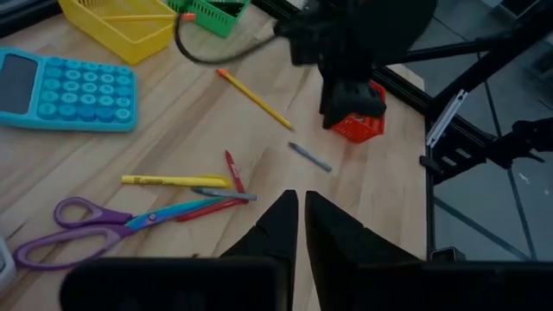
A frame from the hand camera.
Give me the depth of the spot at pixel 140,250. Report lengths in m. Just the number. 0.311
Tell me: the spot at pixel 236,135 or the spot at pixel 426,187, which is nearer the camera? spot at pixel 236,135
Between the spot at pixel 506,22 and the spot at pixel 333,97, which is further from where the shot was taken? spot at pixel 506,22
Is it the case that the spot at pixel 85,199 is closer to the camera than the spot at pixel 357,157? (Y/N) Y
How far does the spot at pixel 140,250 sit from the spot at pixel 85,199? Report lengths in m. Just the number. 0.084
